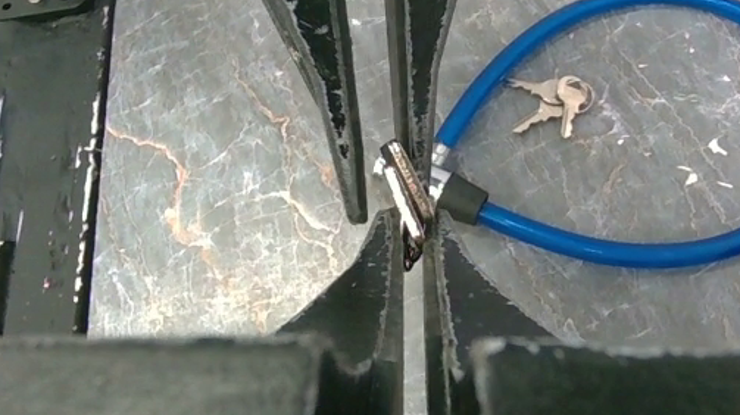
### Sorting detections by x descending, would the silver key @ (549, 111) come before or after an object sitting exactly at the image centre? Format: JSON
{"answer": "before"}

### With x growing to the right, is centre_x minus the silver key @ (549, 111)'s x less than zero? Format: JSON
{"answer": "yes"}

